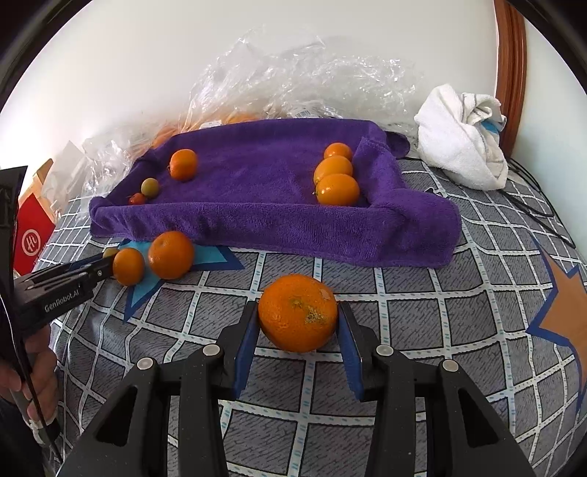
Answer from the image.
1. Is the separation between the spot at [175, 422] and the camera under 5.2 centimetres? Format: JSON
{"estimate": false}
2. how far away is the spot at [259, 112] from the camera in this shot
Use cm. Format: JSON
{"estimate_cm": 35.2}
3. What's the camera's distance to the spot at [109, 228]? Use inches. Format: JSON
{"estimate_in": 8.1}
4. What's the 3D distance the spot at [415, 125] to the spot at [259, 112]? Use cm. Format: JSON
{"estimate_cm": 27.6}
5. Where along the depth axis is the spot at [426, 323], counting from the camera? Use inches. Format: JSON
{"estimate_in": 4.7}
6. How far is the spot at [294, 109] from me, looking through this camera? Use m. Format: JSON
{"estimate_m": 0.306}
